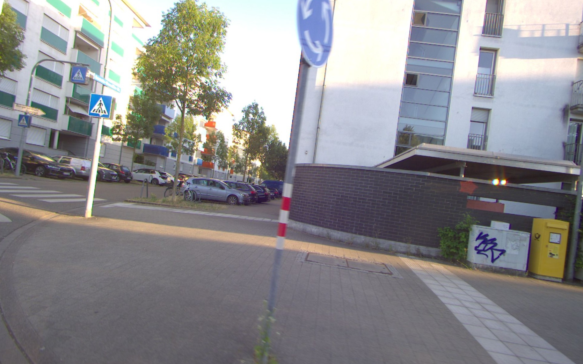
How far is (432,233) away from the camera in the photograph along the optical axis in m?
7.61

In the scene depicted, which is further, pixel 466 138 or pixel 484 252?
pixel 466 138

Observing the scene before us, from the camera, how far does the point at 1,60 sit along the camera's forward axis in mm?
14997

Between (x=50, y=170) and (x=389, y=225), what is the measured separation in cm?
2012

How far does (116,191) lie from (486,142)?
20742 mm

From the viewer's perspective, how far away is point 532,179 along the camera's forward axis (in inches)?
351

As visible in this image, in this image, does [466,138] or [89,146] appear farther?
[89,146]

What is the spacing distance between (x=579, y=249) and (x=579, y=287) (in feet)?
2.96

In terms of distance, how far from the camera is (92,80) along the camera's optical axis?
7987 mm

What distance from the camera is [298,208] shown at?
9.54 m

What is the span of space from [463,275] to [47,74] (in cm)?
3156

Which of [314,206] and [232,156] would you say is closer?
[314,206]

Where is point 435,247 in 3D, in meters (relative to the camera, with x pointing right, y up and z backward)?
(3.48, -1.53, -7.61)

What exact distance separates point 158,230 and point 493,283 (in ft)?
24.6

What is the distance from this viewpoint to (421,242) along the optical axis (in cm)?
767

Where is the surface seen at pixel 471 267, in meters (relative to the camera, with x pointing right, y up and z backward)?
(4.10, -1.88, -7.15)

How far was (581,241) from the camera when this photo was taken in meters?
7.15

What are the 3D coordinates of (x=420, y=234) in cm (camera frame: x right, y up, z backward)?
(314, -124, -767)

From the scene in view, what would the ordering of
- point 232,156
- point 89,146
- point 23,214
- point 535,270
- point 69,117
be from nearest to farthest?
point 535,270
point 23,214
point 69,117
point 89,146
point 232,156

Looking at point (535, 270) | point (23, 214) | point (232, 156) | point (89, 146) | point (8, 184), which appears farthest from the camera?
point (232, 156)

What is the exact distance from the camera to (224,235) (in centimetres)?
779

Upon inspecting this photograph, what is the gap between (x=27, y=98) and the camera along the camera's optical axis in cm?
2379

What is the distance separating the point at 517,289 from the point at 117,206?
12794mm
